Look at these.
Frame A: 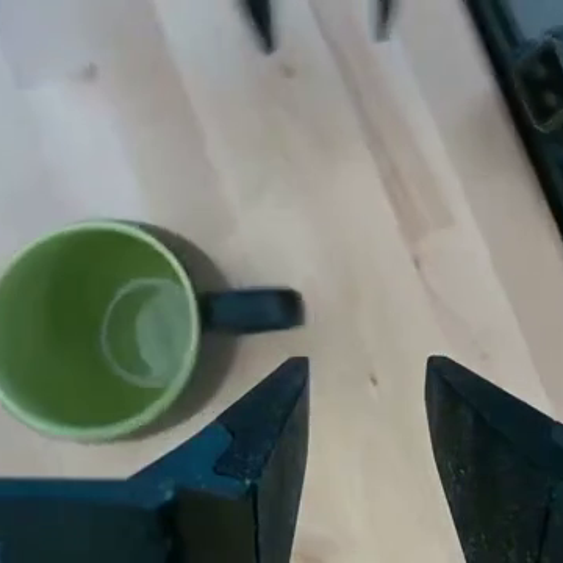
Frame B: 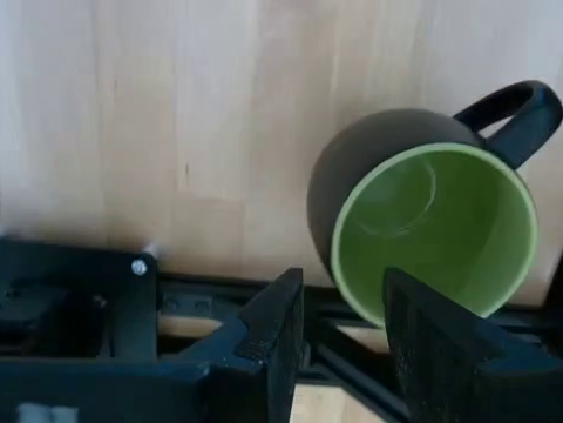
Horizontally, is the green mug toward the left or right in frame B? right
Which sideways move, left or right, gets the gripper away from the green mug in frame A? right
